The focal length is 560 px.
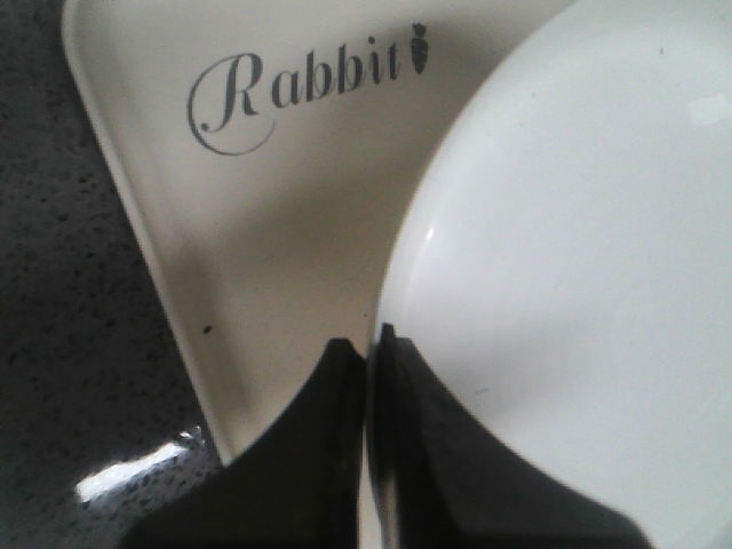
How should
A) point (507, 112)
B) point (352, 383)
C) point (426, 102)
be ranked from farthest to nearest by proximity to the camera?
point (426, 102)
point (507, 112)
point (352, 383)

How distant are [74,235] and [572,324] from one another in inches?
5.67

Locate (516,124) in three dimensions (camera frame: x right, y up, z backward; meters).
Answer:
(0.037, 0.031, -0.141)

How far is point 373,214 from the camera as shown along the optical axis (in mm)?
209

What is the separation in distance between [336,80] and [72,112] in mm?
88

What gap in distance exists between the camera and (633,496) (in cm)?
17.0

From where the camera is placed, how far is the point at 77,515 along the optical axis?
0.16 meters

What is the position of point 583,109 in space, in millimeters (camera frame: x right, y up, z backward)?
(56, 36, -146)

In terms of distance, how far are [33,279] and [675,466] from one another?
0.20 metres

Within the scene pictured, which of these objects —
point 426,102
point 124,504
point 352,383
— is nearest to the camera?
point 352,383

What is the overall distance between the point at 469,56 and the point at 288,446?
0.658 feet

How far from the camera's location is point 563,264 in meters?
0.15

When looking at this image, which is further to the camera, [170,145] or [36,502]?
[170,145]

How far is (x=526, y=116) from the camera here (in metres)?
0.14

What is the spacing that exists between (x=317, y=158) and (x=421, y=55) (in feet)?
0.21

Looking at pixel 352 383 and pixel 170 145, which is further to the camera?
pixel 170 145

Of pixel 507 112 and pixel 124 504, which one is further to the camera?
pixel 124 504

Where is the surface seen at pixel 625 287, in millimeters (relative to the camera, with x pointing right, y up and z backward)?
(73, -11, -161)

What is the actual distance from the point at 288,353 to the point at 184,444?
0.04 m

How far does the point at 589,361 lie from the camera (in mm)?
160

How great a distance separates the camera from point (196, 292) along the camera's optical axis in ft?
0.58

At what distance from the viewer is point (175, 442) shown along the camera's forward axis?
17.1cm

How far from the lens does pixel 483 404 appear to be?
0.15 meters
